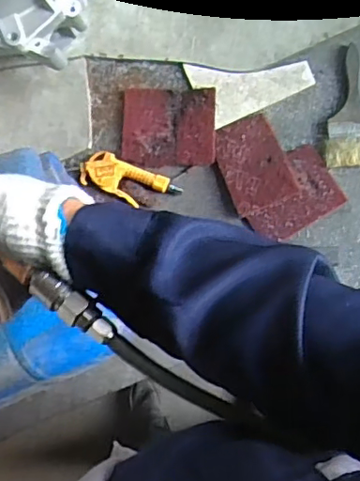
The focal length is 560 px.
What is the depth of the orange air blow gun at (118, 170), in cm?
89.2
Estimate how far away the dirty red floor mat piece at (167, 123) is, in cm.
91.0
